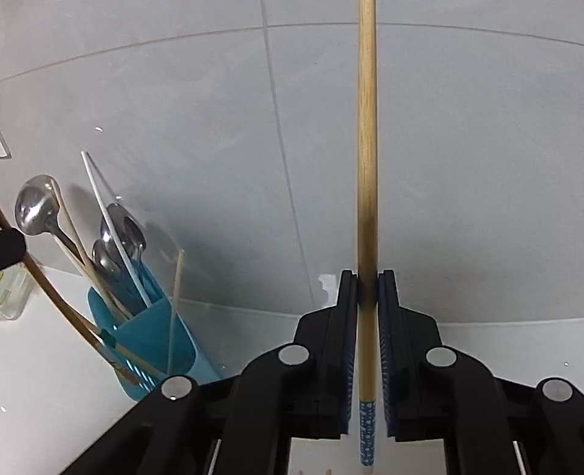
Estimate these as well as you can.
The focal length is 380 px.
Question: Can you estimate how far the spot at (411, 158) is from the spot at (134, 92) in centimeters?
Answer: 22.9

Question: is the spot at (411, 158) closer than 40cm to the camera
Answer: yes

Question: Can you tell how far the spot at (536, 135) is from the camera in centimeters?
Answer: 21.7

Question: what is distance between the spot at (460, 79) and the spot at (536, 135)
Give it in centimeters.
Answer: 7.4

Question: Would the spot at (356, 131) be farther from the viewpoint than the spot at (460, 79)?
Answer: yes

